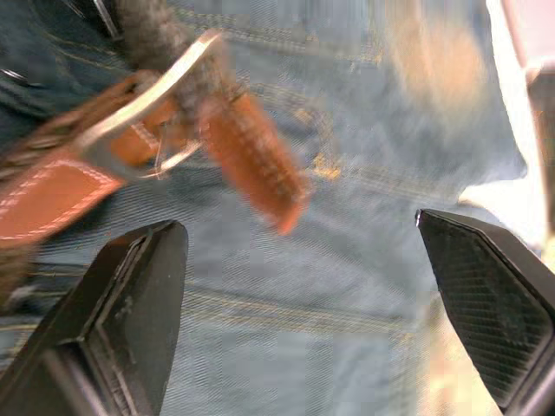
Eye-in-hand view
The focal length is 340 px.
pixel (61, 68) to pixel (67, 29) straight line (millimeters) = 20
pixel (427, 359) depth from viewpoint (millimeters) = 231
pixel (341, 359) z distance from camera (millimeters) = 190
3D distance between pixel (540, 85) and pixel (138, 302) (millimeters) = 579
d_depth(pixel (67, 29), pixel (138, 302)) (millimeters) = 59
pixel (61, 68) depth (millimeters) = 115
